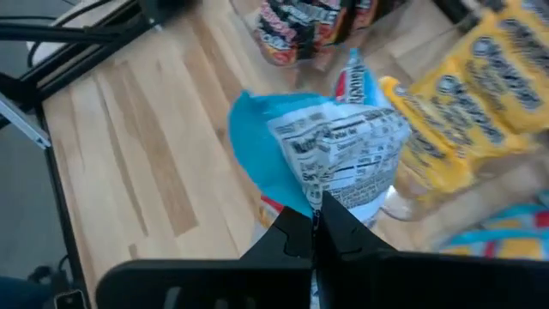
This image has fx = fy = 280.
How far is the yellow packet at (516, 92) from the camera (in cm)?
29.9
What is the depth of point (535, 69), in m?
0.282
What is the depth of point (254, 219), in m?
0.423
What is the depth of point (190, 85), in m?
0.510
